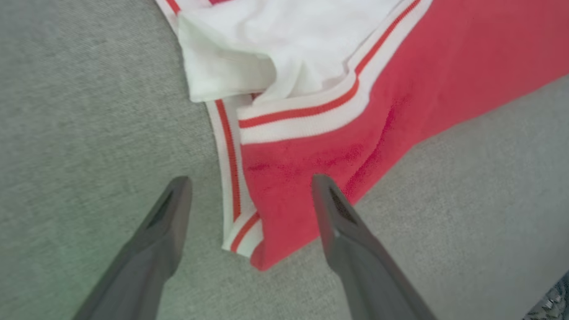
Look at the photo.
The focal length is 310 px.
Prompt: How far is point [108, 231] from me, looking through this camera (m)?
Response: roughly 0.137 m

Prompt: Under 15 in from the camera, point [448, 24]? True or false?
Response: true

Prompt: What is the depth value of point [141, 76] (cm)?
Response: roughly 14.5 cm

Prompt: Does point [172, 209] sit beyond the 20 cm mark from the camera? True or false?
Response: false

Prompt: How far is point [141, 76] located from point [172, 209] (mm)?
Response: roughly 91 mm

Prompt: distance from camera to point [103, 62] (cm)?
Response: roughly 14.0 cm

